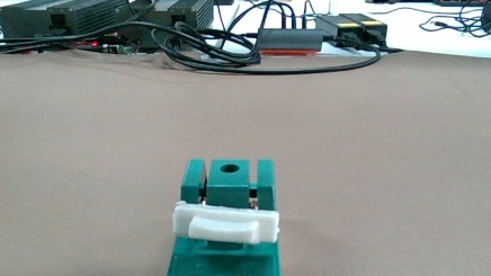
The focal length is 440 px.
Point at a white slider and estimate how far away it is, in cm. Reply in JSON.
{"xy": [222, 224], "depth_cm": 15.4}
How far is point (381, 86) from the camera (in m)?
0.47
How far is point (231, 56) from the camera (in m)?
0.54
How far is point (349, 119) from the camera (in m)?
0.39
